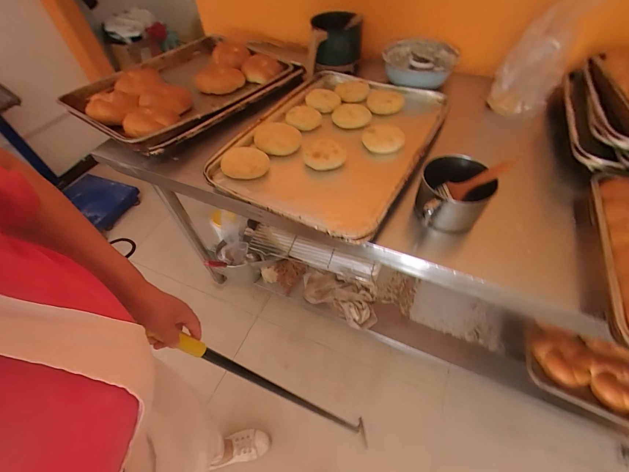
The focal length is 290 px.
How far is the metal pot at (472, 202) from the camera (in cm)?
54.3
